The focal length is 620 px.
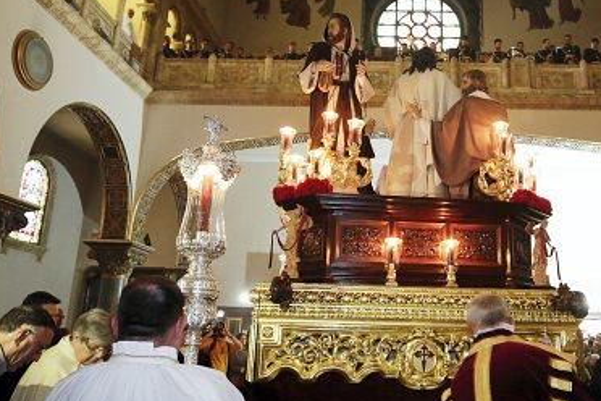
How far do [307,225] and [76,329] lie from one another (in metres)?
1.78

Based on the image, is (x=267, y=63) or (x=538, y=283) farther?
(x=267, y=63)

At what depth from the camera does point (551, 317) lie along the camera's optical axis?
125 inches

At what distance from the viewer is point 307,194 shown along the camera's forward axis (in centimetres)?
404

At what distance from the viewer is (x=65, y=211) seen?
14.5 meters

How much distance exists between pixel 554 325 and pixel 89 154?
13.8 m

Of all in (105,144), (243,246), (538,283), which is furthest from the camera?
(243,246)

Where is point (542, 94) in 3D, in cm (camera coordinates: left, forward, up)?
(-479, 1159, 210)

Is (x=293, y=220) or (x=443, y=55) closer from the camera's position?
(x=293, y=220)

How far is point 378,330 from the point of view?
321cm

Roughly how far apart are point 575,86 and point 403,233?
9328mm

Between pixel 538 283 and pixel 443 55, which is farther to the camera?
pixel 443 55

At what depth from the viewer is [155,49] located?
518 inches

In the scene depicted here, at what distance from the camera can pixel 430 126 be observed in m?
4.61

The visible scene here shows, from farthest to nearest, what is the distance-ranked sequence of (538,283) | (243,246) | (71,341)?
(243,246) → (538,283) → (71,341)

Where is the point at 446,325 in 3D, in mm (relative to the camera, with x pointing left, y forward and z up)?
(-778, 3196, -657)

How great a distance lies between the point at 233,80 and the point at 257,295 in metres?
9.98

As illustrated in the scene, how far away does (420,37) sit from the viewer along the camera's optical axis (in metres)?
18.6

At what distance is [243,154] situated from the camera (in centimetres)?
1498

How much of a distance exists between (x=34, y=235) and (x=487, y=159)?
11554 millimetres

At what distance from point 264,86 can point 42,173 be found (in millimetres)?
5072

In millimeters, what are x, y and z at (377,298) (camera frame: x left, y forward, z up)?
(-419, 3270, -514)

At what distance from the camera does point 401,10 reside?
1923 centimetres
